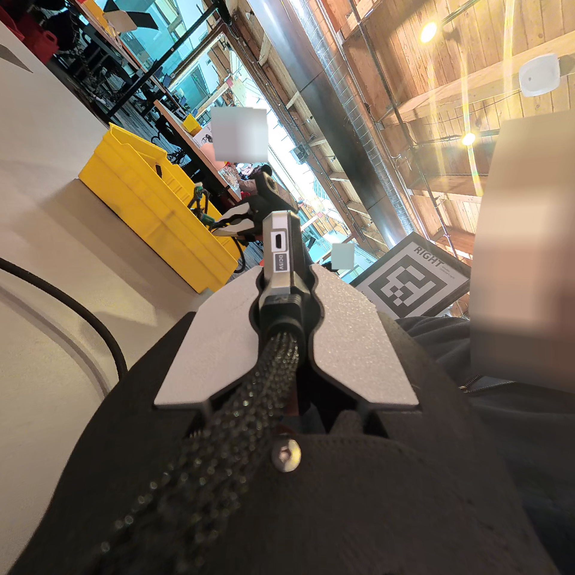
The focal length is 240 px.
the spot at <251, 314> camera depth (m): 0.09
larger camera distance the spot at <84, 24> or the spot at <196, 14>: spot at <196, 14>
depth order the spot at <390, 156> vs the spot at <431, 103> - farther: spot at <390, 156>
farther object (the spot at <211, 191> | the spot at <361, 174>): spot at <361, 174>
